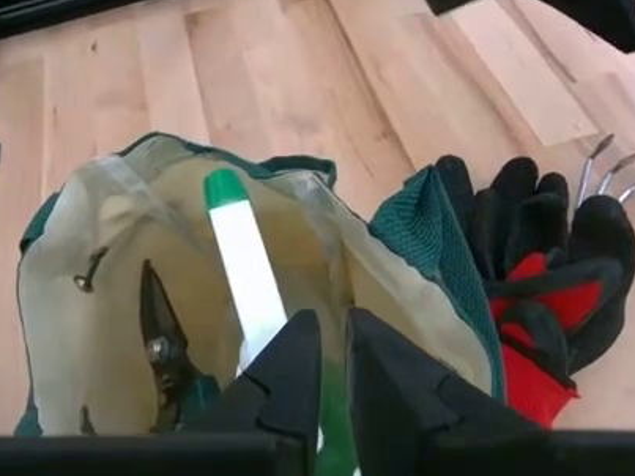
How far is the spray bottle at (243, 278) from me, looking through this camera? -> 0.157 meters.
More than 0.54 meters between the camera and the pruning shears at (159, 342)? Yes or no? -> No.
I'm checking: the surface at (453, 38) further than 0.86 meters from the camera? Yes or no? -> No.
